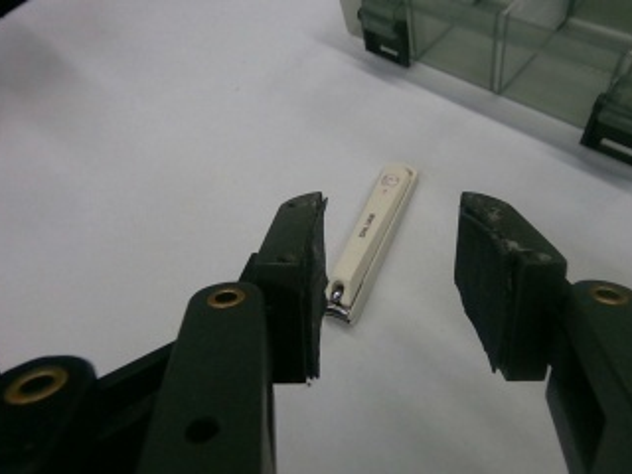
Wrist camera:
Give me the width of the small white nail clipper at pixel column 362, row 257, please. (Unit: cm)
1.5 centimeters
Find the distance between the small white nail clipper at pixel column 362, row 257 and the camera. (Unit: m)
0.161 meters
